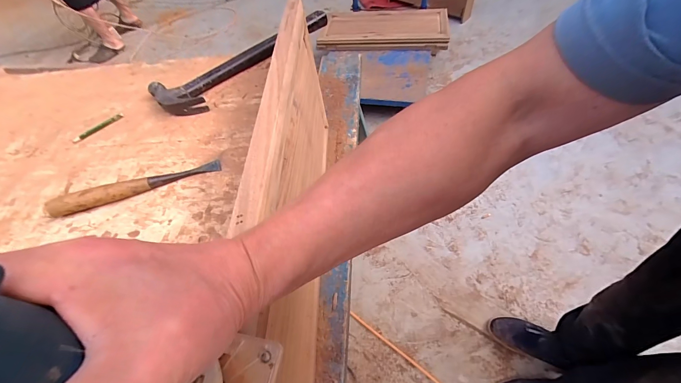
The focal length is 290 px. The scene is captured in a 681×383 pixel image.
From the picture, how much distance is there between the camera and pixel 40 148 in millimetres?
536

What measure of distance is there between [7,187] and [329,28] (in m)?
1.517

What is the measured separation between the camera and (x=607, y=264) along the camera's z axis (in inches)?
39.08

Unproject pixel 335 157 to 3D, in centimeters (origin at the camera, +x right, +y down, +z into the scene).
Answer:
(-1.2, -8.7, 75.7)

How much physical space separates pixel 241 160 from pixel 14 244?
0.338 meters

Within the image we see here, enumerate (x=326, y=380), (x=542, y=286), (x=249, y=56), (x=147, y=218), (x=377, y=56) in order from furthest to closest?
(x=377, y=56), (x=542, y=286), (x=249, y=56), (x=326, y=380), (x=147, y=218)

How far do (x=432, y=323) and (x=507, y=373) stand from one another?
241mm

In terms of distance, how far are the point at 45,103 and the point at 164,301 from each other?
778 millimetres

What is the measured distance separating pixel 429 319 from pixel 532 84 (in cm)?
93.9

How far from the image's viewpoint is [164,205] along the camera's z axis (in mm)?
433

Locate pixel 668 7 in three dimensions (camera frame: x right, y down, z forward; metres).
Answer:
(0.168, -0.095, 0.151)

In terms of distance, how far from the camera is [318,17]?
66.2 cm

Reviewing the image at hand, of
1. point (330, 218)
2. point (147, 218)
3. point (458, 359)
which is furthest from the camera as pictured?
point (458, 359)

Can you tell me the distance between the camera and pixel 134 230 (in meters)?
0.413

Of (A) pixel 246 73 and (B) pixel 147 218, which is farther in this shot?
(A) pixel 246 73

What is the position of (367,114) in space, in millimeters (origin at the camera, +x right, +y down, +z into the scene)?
(141, -399, 1527)

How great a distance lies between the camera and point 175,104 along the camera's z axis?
0.525 metres

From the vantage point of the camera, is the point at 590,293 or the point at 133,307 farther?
the point at 590,293

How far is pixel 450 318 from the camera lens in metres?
0.967

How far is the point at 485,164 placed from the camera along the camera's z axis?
0.213m

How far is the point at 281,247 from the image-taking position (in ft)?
0.544

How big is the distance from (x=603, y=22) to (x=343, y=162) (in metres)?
0.171

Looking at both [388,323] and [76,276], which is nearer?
[76,276]
